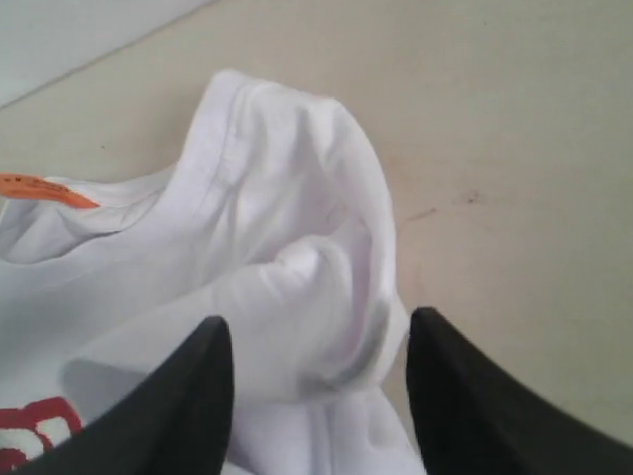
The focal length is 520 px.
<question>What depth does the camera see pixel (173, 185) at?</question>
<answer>Estimated at 21.2 cm.</answer>
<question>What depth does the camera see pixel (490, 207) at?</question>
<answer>Estimated at 15.8 cm.</answer>
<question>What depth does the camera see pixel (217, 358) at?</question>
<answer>Estimated at 9.9 cm.</answer>
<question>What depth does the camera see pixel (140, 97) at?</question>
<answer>Estimated at 26.6 cm.</answer>
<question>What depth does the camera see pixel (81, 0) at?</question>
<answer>Estimated at 22.6 cm.</answer>
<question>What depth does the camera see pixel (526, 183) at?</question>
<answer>Estimated at 15.1 cm.</answer>
